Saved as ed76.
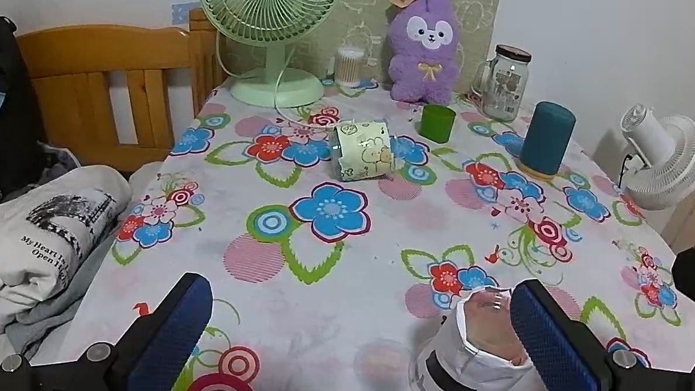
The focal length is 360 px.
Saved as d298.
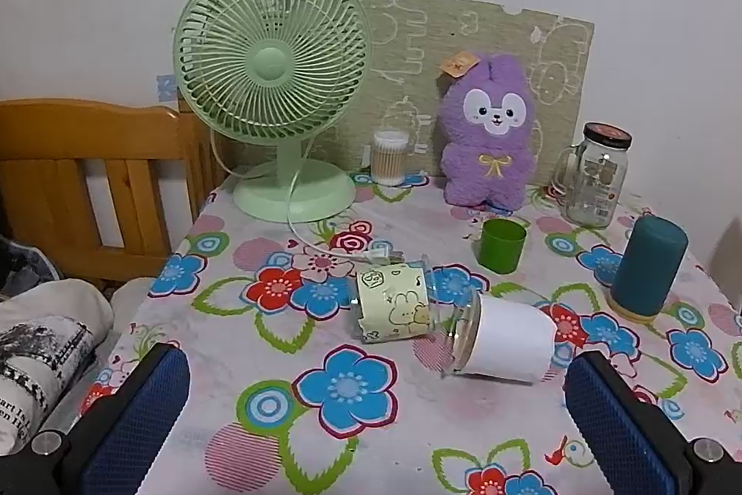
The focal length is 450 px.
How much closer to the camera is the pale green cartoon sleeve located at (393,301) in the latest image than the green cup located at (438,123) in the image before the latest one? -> 158 millimetres
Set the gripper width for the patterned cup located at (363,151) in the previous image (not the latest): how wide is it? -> Approx. 69 millimetres
